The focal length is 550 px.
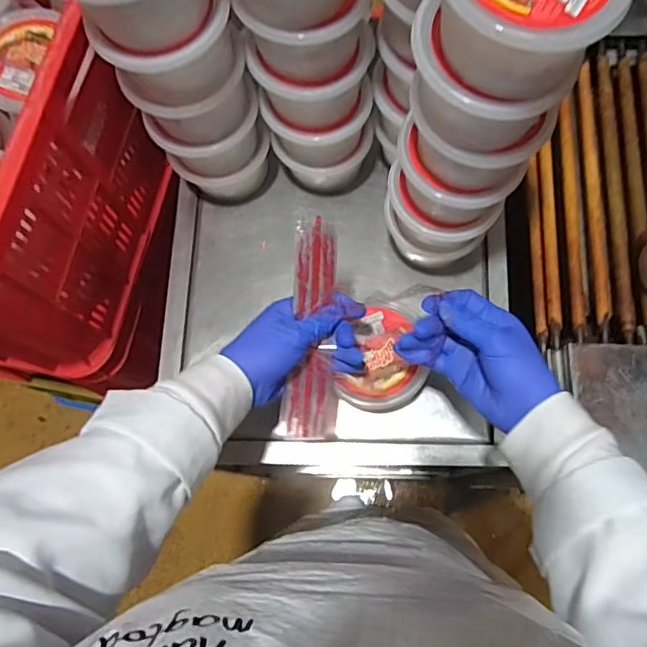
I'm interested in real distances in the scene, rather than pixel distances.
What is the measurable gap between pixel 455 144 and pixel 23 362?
575 mm

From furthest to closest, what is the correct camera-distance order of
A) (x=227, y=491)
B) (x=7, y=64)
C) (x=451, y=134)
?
(x=227, y=491) → (x=7, y=64) → (x=451, y=134)

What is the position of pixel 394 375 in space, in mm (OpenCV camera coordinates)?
(77, 55, 563)

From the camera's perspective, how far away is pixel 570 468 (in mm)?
382

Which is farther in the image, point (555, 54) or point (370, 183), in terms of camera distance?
point (370, 183)

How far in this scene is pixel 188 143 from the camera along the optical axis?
1.939 ft

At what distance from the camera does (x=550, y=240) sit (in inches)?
23.62

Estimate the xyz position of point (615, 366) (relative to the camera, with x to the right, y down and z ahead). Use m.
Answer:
(0.299, 0.045, 0.524)

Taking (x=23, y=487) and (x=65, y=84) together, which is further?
(x=65, y=84)

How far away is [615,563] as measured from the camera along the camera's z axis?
0.337 meters

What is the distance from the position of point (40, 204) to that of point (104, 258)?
0.154 meters

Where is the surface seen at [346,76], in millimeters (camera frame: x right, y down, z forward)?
(26, -235, 538)

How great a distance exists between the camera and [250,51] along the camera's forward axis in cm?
53.9

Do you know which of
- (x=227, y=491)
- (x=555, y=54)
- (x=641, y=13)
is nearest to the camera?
(x=555, y=54)

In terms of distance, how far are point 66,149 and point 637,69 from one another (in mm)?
656

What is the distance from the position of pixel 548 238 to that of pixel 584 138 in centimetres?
13.3

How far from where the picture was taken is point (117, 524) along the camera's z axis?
0.369 m

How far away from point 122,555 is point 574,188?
0.570m

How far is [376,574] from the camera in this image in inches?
9.78

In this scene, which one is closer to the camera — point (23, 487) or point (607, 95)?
point (23, 487)

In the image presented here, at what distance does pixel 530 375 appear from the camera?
0.420m

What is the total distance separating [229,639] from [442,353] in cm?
33.2

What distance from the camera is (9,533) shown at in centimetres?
34.0
